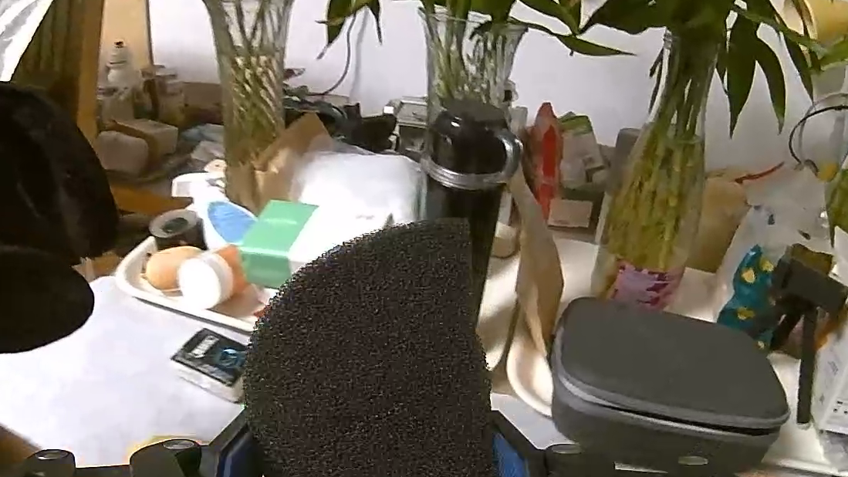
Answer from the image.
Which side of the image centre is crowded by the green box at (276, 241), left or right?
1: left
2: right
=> 1: left
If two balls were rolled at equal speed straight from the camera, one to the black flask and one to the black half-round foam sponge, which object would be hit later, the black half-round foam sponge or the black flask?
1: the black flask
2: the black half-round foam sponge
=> 1: the black flask
